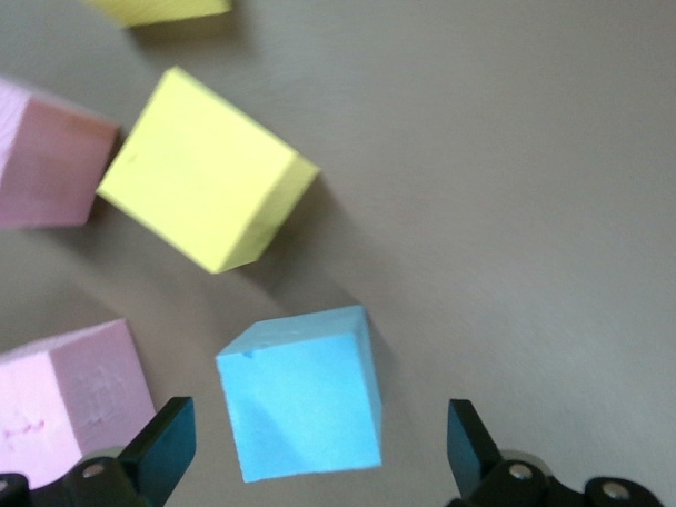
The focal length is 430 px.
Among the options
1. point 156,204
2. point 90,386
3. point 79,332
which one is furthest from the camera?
point 79,332

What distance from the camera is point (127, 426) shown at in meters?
0.227

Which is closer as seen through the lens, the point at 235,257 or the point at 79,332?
the point at 235,257

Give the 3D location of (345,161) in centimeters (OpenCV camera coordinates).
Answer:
(0.4, -4.9, 23.0)

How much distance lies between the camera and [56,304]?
25.4 centimetres

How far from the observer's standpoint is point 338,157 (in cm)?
23.0

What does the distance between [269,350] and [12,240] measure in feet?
0.607

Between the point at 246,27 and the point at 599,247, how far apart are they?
0.218 meters

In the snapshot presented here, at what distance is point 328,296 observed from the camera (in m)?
0.236

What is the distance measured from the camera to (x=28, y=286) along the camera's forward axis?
255 mm

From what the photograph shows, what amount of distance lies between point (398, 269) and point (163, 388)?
0.501ft

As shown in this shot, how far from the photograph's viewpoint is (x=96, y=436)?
0.675ft

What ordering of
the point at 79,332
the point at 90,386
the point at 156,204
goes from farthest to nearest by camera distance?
1. the point at 79,332
2. the point at 90,386
3. the point at 156,204

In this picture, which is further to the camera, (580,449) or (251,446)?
(580,449)

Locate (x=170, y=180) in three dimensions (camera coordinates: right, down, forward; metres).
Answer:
(-0.069, -0.030, 0.178)

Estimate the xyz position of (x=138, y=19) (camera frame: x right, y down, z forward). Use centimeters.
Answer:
(-10.5, -12.4, 23.0)

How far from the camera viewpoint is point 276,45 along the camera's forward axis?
0.751 feet

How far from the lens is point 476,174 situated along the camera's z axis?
0.223 metres

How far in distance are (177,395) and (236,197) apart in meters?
0.140

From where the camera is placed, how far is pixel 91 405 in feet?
0.682

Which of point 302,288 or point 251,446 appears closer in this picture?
point 251,446

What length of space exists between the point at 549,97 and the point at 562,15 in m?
0.040

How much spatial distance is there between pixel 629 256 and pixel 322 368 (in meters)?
0.169
